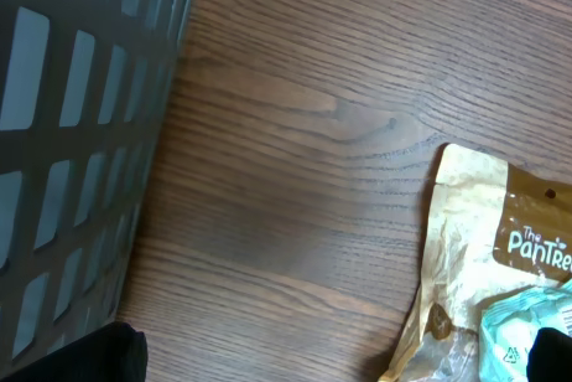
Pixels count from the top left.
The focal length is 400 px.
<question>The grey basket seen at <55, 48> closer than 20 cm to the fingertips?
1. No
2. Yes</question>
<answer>2. Yes</answer>
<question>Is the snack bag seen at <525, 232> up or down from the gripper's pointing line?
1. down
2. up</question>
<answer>1. down</answer>
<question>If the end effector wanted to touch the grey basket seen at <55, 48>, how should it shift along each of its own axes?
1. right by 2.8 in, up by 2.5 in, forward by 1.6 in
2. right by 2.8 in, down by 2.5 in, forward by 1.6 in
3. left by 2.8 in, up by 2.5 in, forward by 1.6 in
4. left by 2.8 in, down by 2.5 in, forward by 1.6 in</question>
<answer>3. left by 2.8 in, up by 2.5 in, forward by 1.6 in</answer>
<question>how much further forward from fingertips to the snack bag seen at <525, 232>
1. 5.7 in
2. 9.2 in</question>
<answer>1. 5.7 in</answer>
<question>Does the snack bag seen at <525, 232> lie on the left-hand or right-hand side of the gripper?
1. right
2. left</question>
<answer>1. right</answer>
